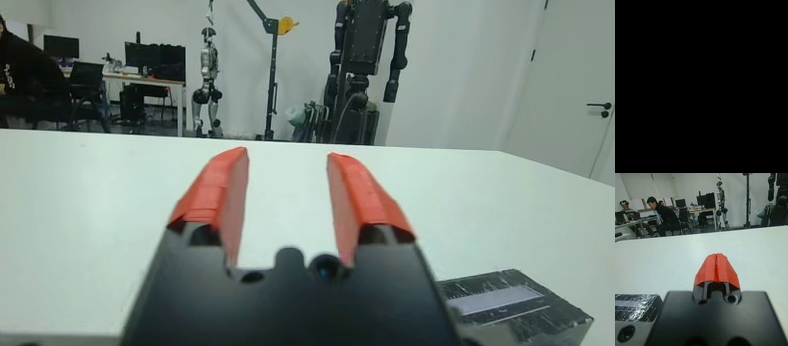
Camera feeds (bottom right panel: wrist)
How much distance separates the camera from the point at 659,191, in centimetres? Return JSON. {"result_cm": 394.2}
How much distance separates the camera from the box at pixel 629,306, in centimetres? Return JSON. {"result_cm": 19.2}
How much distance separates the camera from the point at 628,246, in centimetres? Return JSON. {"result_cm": 74.3}
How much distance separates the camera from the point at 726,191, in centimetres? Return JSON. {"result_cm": 274.3}
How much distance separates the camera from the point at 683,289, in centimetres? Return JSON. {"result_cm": 24.2}
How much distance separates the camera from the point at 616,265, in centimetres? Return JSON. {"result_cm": 46.2}
